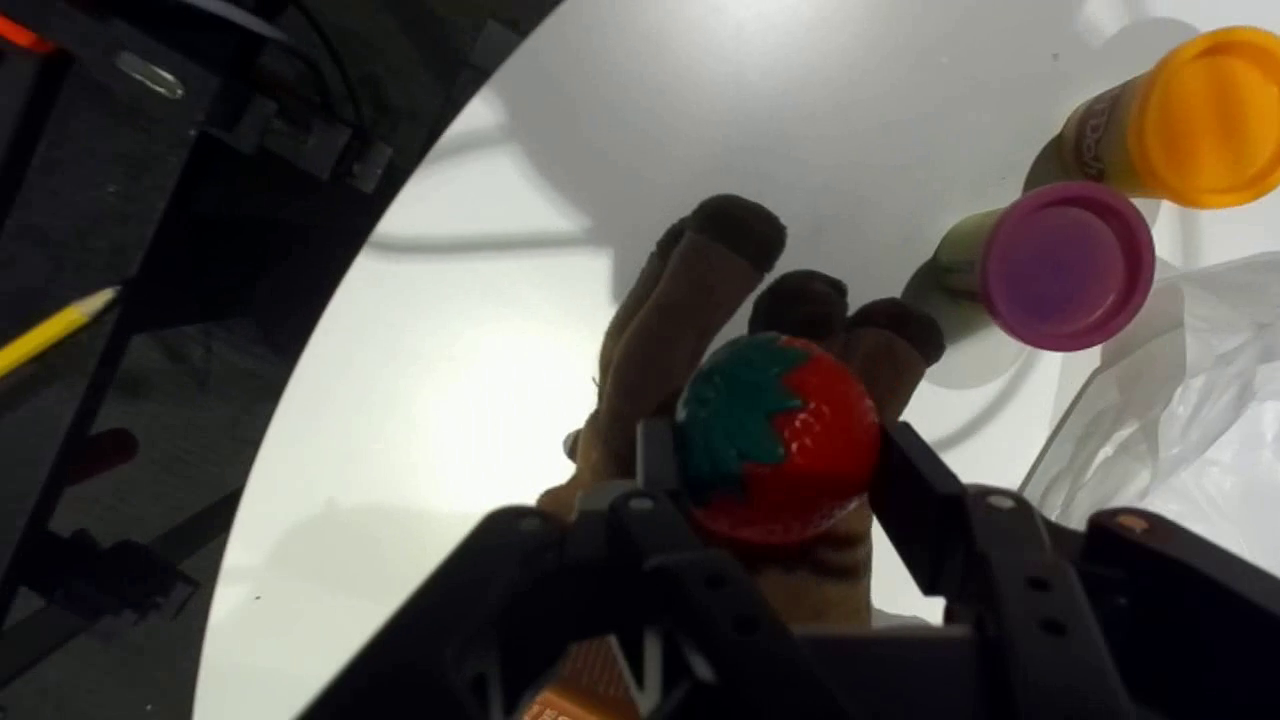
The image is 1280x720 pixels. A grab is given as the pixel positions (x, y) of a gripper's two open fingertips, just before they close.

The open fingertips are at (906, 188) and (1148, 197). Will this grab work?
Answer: No

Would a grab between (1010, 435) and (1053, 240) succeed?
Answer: No

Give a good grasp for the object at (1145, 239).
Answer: [[1000, 368], [1041, 154]]

